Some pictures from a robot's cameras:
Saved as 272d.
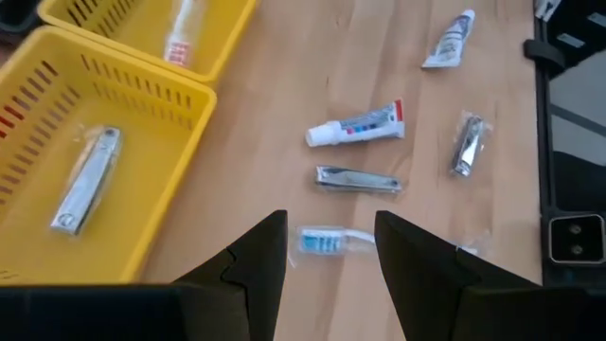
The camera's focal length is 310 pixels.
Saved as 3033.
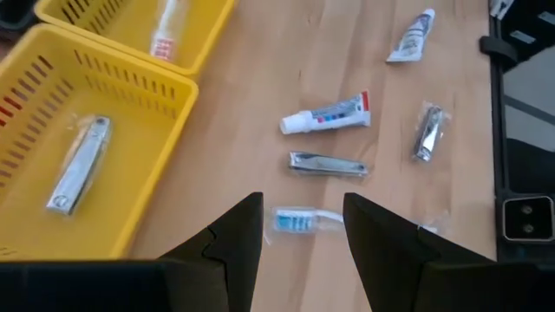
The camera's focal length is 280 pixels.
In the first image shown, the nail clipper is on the left.
